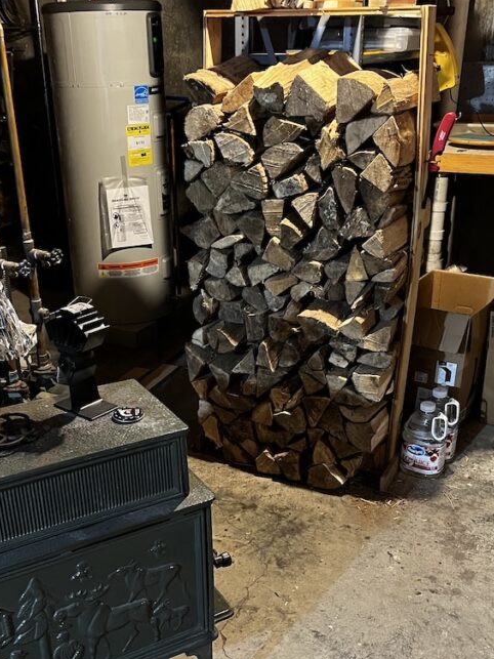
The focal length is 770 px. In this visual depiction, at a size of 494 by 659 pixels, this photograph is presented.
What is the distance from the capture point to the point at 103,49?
331 centimetres

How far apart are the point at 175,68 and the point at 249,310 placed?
199cm

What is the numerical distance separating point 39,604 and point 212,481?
134 cm

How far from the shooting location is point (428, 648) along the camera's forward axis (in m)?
2.01

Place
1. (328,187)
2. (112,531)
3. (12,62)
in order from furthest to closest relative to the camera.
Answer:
(12,62)
(328,187)
(112,531)

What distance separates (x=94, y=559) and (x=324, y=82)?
5.05 ft

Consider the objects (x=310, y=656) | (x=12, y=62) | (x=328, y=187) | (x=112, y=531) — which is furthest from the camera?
(x=12, y=62)

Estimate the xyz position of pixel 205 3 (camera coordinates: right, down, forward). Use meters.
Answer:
(-0.21, -1.59, 3.92)

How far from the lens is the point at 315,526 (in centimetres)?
252

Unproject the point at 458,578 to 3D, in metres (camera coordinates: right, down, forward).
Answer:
(0.64, 0.75, 2.28)

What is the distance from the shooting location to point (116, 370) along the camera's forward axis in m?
3.64

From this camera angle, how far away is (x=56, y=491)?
1.42 m

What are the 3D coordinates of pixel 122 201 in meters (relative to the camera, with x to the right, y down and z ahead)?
(-0.56, -0.57, 3.48)

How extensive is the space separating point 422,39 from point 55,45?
5.65ft

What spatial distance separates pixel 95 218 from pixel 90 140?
0.34 meters

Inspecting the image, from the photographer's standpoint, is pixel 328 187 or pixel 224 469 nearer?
pixel 328 187

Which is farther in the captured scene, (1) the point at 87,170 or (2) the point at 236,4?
(1) the point at 87,170

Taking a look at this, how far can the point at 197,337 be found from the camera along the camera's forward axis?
2.78 meters

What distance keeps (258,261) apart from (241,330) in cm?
27

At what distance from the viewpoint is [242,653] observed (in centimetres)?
199

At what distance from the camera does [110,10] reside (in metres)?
3.27

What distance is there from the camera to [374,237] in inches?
92.2

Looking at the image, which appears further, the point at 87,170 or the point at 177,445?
the point at 87,170
